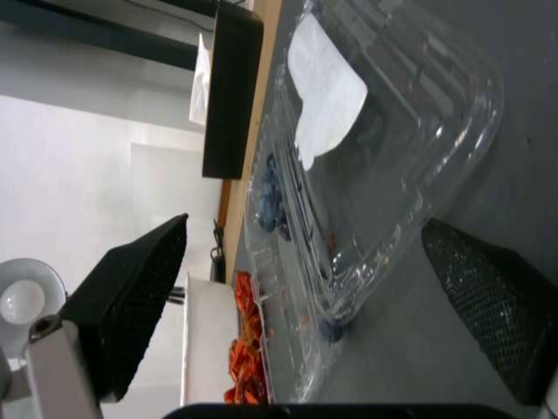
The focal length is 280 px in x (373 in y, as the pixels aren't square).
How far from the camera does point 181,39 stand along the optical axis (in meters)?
0.83

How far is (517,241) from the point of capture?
8.7cm

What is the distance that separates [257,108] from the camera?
465mm

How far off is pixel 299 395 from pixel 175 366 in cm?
105.1

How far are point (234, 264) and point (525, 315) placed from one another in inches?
20.92

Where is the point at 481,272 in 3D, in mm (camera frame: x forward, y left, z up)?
(85, -62, -13)

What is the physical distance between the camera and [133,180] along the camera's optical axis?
26.39 inches

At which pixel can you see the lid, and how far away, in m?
[378,152], 0.155 m

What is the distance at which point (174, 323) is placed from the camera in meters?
1.01

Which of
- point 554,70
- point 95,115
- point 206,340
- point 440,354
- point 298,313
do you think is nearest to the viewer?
point 554,70

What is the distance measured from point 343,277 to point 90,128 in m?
0.66

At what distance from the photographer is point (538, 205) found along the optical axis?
0.08m

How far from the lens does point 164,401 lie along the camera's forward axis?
1.15 m

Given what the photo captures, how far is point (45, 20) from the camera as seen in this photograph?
60.3 centimetres

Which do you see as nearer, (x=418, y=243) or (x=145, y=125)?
(x=418, y=243)

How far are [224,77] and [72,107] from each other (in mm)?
366

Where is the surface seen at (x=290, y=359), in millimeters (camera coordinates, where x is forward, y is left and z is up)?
(254, -11, -98)
